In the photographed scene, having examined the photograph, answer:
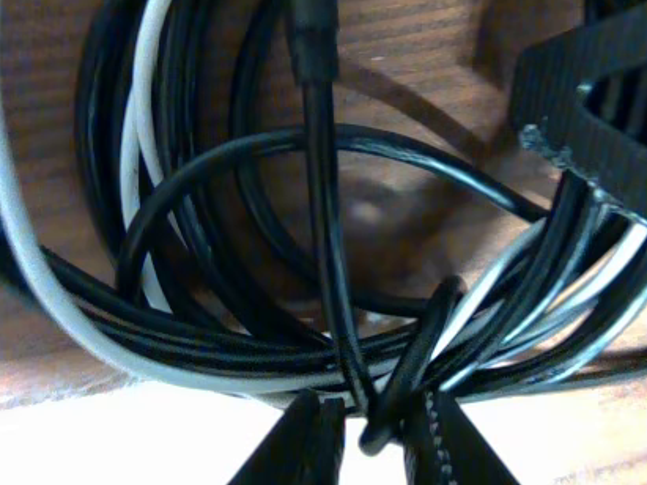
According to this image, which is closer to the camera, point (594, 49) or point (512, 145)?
point (594, 49)

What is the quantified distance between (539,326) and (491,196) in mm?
30

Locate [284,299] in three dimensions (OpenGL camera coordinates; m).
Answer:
(-0.008, -0.013, -0.114)

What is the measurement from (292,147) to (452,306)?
0.046m

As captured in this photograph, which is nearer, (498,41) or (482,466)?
(482,466)

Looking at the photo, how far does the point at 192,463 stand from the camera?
0.120 m

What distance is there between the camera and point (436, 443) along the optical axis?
0.074 m

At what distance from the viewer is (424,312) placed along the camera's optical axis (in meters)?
0.106

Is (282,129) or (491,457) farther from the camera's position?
(282,129)

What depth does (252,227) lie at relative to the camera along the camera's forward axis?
10.8cm

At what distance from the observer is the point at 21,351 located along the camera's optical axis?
0.347 ft

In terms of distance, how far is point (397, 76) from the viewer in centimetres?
10.7

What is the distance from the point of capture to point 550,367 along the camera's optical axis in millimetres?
113

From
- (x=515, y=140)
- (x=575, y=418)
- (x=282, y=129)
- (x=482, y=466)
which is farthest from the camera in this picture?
(x=575, y=418)

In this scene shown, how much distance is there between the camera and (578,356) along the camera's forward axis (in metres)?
0.113

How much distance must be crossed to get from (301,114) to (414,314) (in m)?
0.050

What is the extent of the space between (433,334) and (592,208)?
3.9 cm

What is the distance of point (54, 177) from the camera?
99mm

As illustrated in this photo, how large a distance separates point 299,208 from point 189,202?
0.074ft

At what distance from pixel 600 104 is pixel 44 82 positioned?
9.6cm

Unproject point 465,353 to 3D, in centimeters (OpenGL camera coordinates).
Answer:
(2.9, -2.3, -10.3)

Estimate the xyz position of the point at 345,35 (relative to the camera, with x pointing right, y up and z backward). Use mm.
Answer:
(5, 42, -103)

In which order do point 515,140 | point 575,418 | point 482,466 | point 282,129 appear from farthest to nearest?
point 575,418, point 515,140, point 282,129, point 482,466
